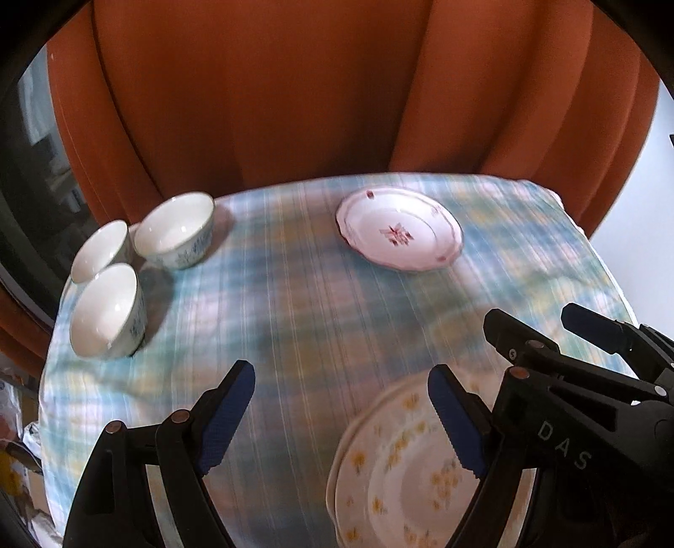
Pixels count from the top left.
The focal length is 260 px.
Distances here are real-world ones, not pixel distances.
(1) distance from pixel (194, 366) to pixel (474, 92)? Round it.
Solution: I'd say 23 inches.
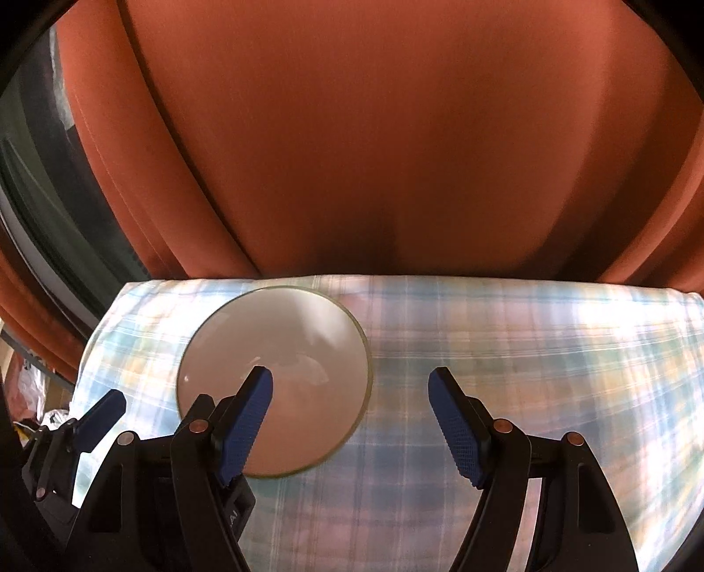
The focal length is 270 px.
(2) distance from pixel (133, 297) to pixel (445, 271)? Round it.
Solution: I'd say 15 inches.
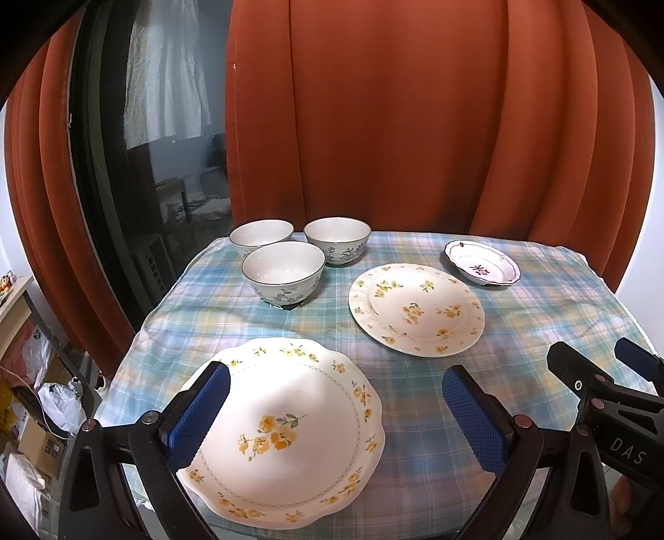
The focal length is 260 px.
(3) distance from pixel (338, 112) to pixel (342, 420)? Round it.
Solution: I'd say 21 inches.
